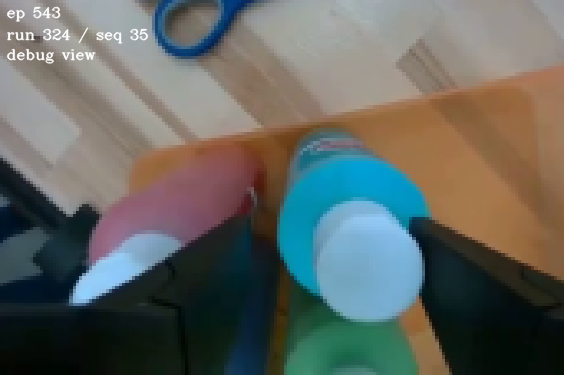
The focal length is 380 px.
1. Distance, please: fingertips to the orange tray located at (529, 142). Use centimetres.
approx 20.9 centimetres
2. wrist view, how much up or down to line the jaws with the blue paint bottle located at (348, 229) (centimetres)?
About 1.0 centimetres up.
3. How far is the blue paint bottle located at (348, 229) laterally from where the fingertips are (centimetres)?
Estimate: 0.2 centimetres to the right.
